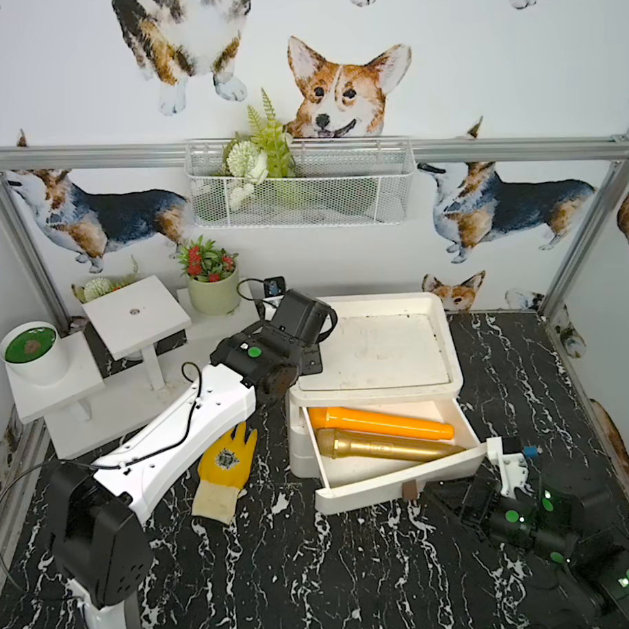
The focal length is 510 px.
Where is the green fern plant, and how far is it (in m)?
(266, 150), 0.824 m
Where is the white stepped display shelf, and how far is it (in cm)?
(74, 409), 100.5 cm
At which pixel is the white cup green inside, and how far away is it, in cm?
(35, 350), 86.9 cm
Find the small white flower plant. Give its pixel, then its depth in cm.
(95, 287), 106.9 cm
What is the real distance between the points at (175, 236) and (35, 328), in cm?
35.6
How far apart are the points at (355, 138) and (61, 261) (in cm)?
68.2
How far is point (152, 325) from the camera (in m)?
0.909
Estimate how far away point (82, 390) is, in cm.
90.6
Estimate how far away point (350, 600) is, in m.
0.828
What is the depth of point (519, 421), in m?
1.050
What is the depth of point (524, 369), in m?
1.138
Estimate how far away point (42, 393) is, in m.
0.907
